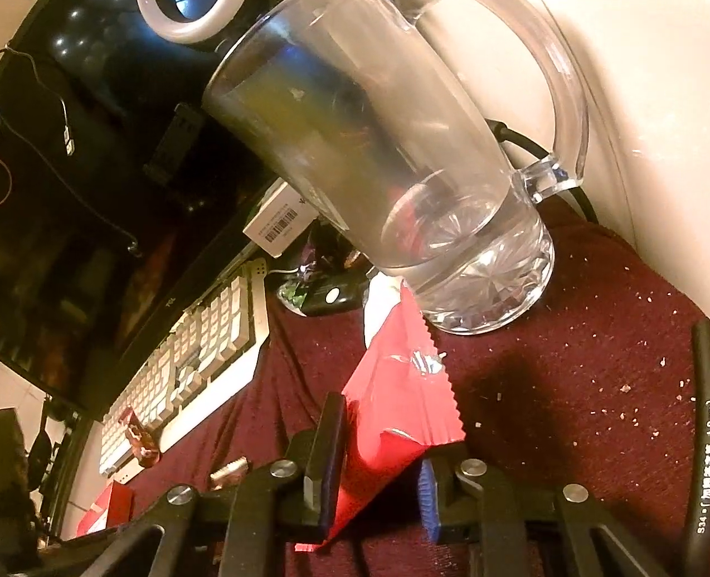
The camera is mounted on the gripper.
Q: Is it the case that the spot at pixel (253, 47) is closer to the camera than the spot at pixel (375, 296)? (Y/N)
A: Y
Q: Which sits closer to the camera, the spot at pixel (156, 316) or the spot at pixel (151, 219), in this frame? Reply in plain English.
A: Measured from the camera, the closer of the spot at pixel (156, 316) and the spot at pixel (151, 219) is the spot at pixel (151, 219).
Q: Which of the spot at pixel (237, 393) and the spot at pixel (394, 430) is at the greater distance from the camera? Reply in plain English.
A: Depth comparison of the spot at pixel (237, 393) and the spot at pixel (394, 430): the farther is the spot at pixel (237, 393).
